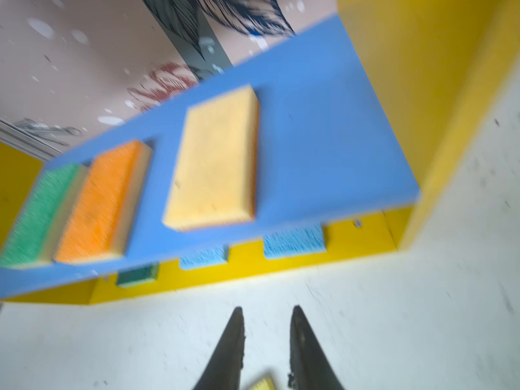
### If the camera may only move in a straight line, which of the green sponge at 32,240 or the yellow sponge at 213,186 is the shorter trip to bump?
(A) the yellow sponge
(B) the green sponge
(A) the yellow sponge

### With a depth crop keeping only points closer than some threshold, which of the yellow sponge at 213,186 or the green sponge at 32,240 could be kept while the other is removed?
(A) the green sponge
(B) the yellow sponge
(B) the yellow sponge

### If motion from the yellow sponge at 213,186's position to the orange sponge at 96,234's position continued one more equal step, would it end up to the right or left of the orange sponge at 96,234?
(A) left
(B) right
(A) left

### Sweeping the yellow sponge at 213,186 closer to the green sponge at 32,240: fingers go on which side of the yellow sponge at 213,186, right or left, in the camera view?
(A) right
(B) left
(A) right

